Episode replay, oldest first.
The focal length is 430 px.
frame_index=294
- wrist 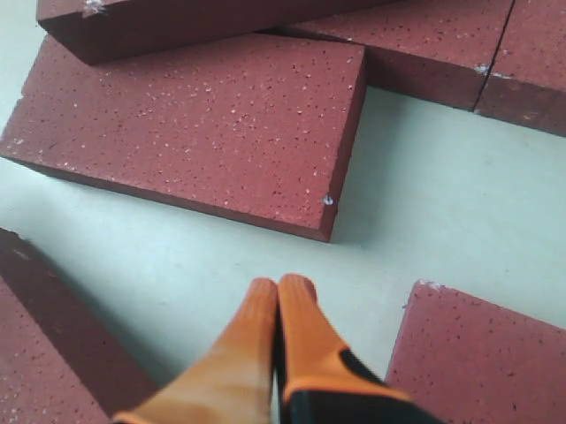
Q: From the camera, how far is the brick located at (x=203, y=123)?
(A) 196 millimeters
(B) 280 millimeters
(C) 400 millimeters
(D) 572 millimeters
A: B
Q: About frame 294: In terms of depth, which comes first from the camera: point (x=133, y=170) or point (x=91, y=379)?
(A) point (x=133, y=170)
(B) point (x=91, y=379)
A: B
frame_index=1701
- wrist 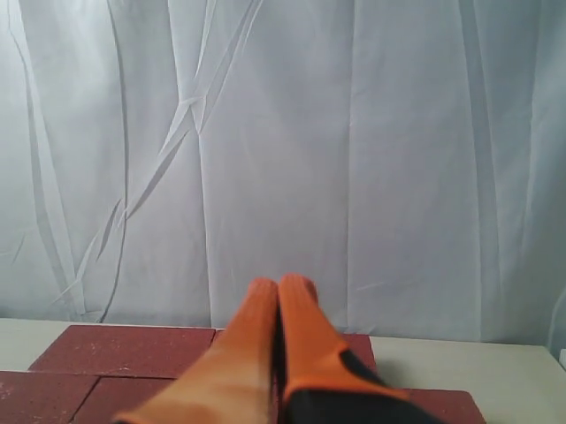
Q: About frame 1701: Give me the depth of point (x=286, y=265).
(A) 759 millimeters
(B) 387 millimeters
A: A
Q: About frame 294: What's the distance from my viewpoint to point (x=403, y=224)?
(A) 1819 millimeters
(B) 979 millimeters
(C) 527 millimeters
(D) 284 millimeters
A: D
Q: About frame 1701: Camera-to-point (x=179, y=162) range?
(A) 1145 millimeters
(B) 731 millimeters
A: B
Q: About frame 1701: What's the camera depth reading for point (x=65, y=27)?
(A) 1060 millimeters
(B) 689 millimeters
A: B
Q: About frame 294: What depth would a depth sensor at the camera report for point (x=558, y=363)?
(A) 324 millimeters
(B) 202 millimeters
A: B
